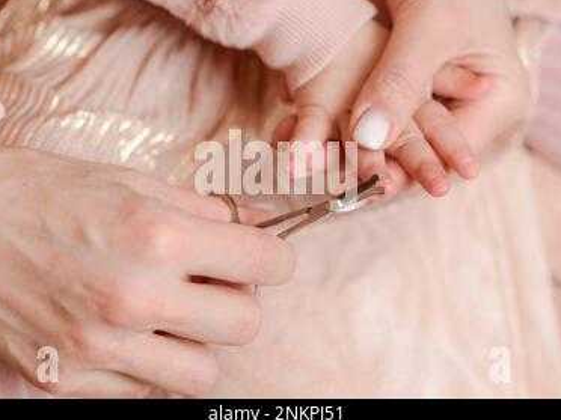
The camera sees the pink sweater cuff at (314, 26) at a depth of forty-six centimetres.
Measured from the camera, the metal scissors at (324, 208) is forty-four centimetres away.
